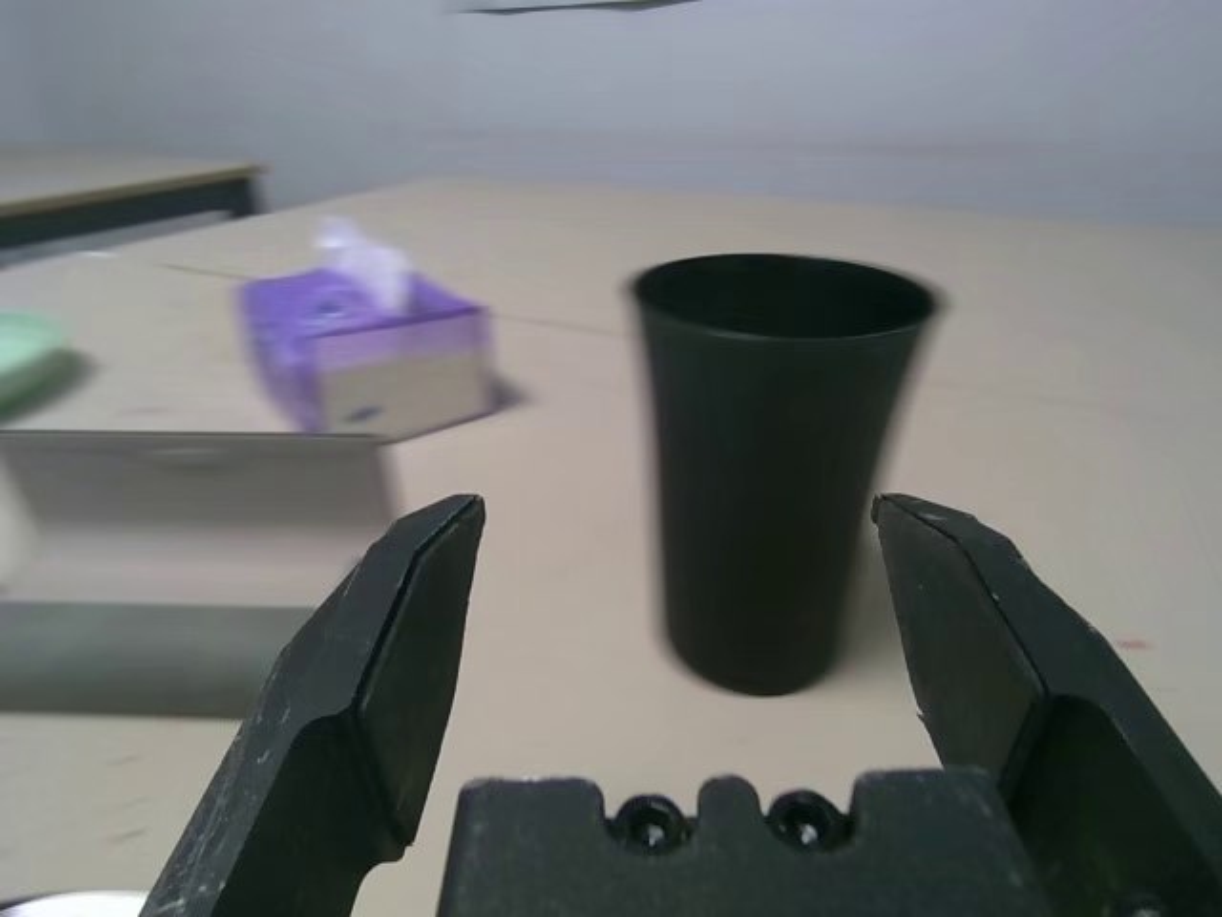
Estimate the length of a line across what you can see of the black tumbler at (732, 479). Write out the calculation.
True size ≈ 12.7 cm
Edge pixels: (682, 658), (796, 256)
Apparent size = sqrt((796 - 682)^2 + (658 - 256)^2) = 418 px
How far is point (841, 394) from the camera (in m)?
0.170
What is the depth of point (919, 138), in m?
1.236
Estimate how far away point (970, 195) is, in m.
1.241
